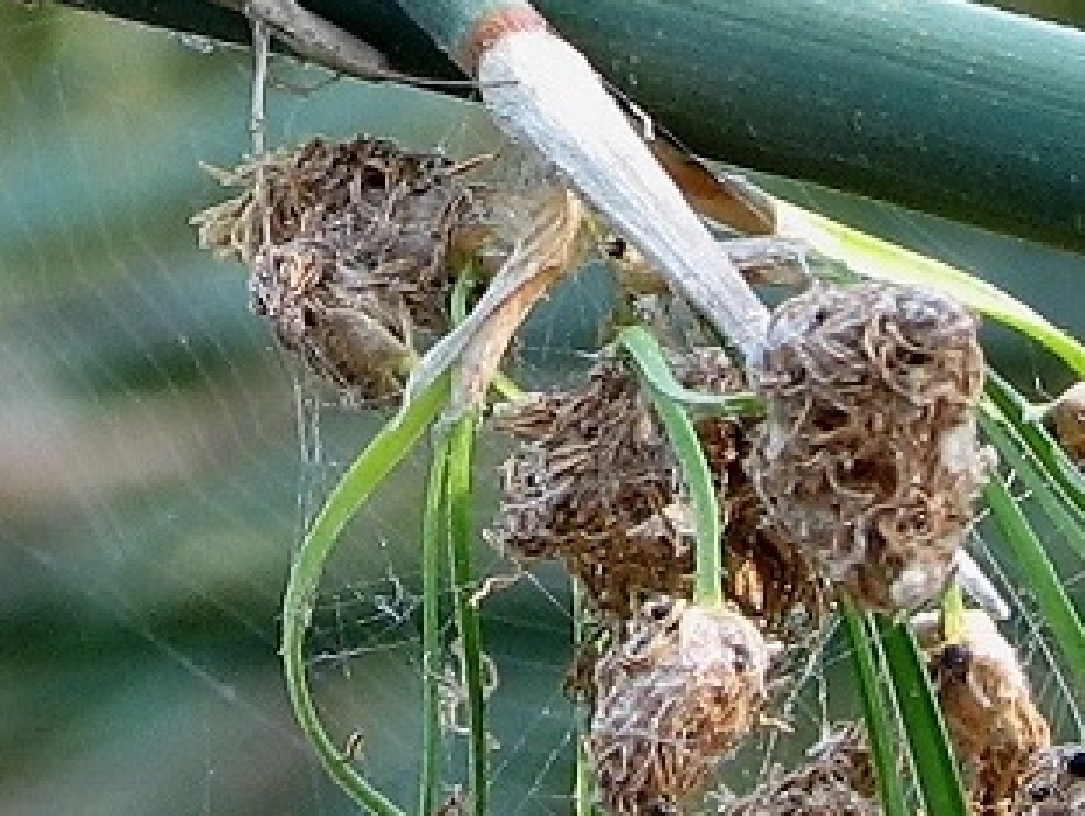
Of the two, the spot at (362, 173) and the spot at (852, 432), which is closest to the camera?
The spot at (852, 432), I think.
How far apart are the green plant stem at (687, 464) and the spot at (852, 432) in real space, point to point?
Straight line: 1.2 cm.
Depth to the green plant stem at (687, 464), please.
Looks like 18.3 cm.
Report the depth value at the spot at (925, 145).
The camera is 19.8 cm from the spot at (925, 145).
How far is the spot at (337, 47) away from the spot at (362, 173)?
Around 0.6 cm.
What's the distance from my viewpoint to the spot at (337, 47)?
Around 20.1 cm.
